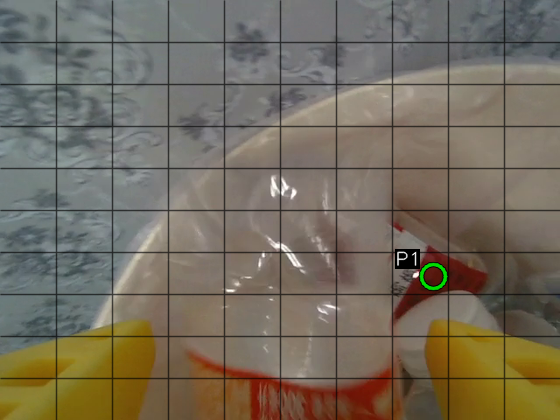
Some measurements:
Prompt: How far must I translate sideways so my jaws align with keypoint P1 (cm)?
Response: right by 6.6

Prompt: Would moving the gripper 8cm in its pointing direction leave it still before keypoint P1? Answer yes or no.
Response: No.

